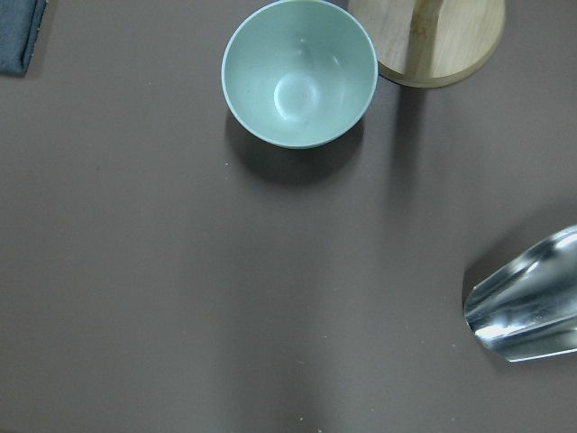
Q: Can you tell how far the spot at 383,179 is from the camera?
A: The camera sees the spot at 383,179 at a depth of 398 mm.
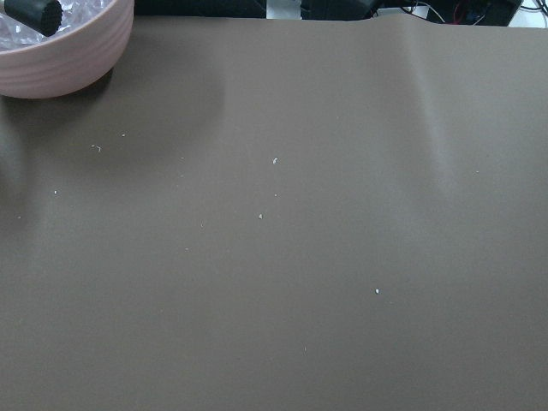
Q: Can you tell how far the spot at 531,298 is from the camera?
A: The camera sees the spot at 531,298 at a depth of 319 mm.
